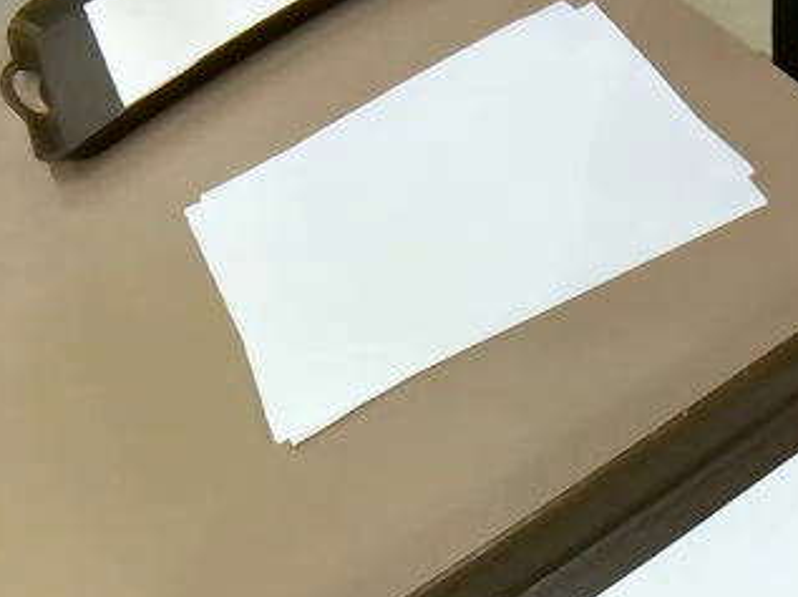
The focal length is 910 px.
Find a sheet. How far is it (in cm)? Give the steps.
Position in the image: (539, 162)
Edge pixels: (235, 318), (675, 95)
Apparent size = √((675 − 235)² + (318 − 95)²) = 493 px
Physical size ≈ 29.6 cm
Distance from the camera = focal length × physical size ÷ apparent size = 910 × 29.6 ÷ 493 = 54.6 cm
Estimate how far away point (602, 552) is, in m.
0.40
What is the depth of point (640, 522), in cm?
40.0
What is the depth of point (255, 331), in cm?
50.9
